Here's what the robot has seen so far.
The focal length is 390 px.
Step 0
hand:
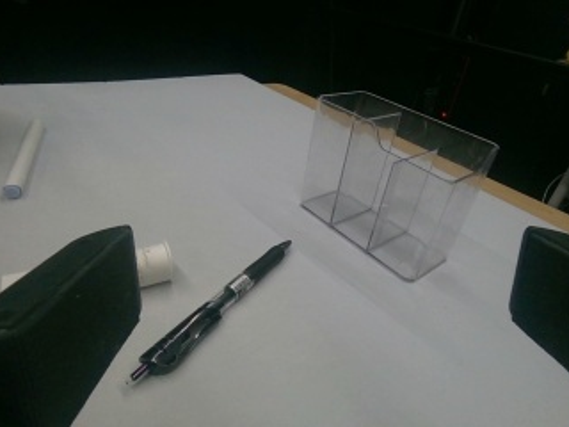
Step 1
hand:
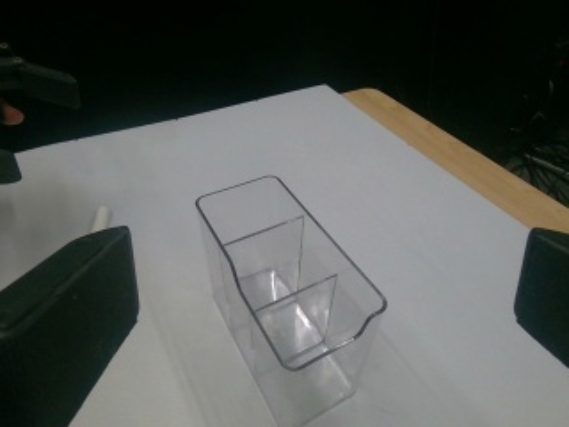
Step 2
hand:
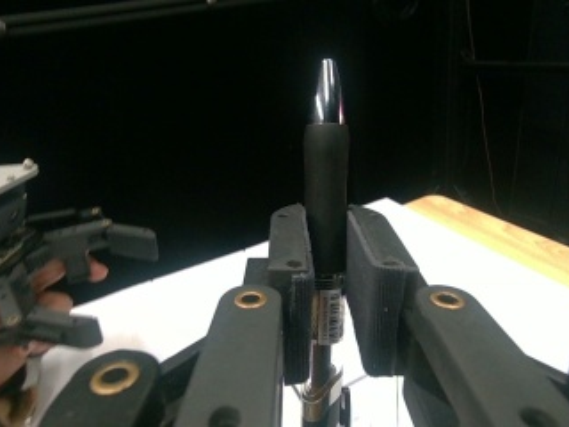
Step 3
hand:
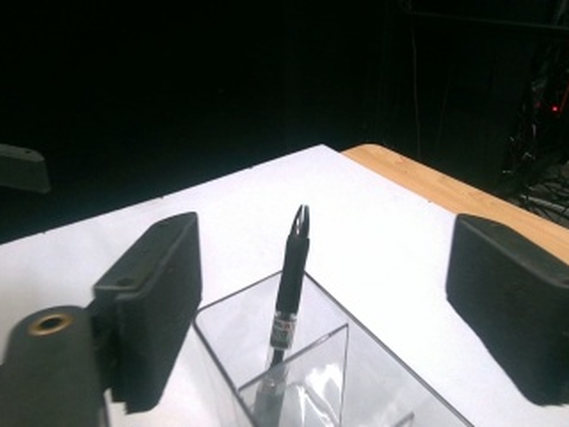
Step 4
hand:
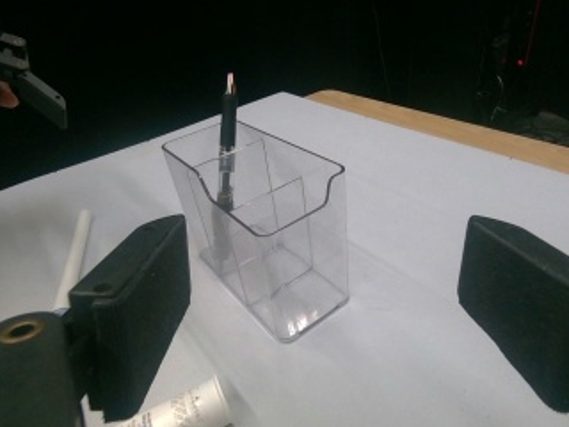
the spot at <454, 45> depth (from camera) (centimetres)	145.6
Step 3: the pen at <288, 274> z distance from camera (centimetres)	19.2
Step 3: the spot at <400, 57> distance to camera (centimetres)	136.0
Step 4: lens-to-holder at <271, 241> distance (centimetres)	19.6
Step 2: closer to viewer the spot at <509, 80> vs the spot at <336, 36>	spot at <336, 36>
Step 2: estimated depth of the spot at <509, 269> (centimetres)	42.7
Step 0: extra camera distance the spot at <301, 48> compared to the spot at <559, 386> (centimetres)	126.7
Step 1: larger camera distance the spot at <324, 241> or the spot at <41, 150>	spot at <41, 150>
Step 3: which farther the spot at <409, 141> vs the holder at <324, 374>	spot at <409, 141>
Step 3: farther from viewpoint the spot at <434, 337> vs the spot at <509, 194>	spot at <509, 194>
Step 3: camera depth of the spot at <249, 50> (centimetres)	103.5
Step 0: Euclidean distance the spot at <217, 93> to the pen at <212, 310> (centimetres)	46.5
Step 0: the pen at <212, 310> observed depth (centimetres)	22.5
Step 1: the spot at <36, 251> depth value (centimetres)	34.9
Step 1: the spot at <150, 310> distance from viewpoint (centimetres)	30.9
